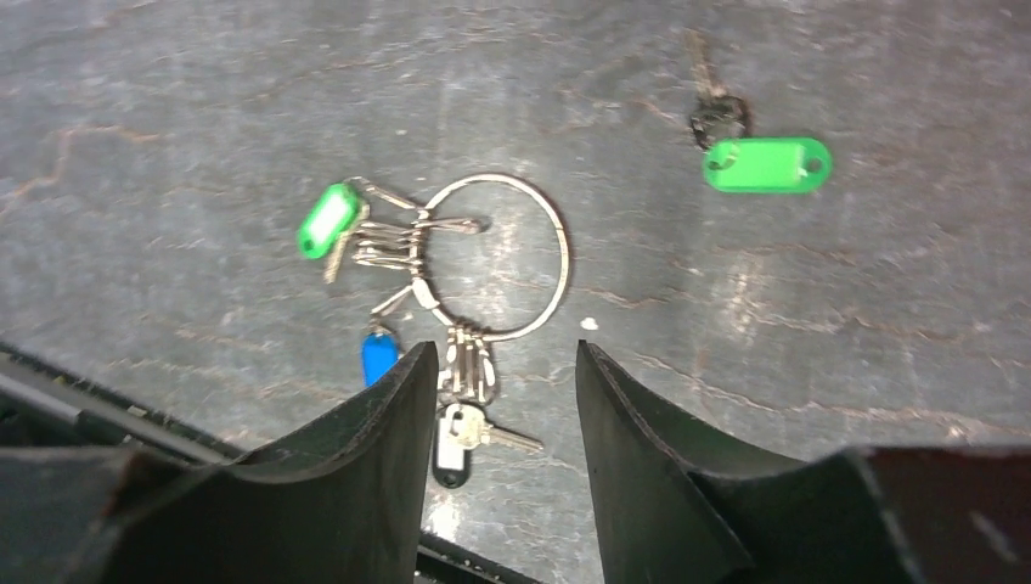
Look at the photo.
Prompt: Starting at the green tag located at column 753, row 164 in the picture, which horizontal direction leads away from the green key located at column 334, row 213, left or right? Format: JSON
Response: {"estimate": "right"}

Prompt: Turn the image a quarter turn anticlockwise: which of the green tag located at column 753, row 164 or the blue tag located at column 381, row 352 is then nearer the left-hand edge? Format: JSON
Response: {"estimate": "the green tag"}

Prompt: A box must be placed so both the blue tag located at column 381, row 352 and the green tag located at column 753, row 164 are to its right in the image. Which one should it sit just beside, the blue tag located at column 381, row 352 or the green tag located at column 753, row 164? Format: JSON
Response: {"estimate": "the blue tag"}

